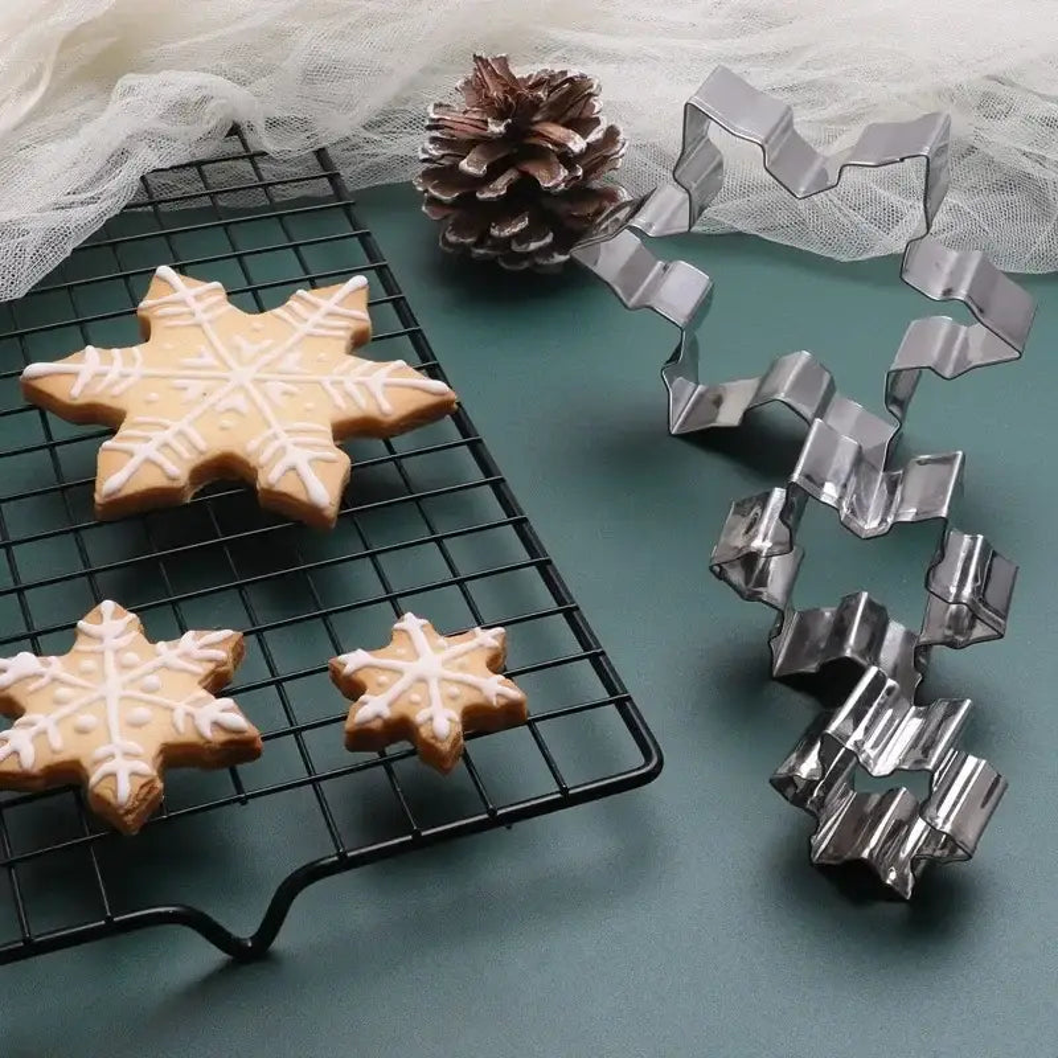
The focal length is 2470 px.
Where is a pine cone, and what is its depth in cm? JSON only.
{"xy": [519, 164], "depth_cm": 61.0}
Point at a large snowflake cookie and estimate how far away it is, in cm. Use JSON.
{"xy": [237, 398], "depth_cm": 54.4}
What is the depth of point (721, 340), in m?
0.62
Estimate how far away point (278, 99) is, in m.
0.62
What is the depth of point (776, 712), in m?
0.53
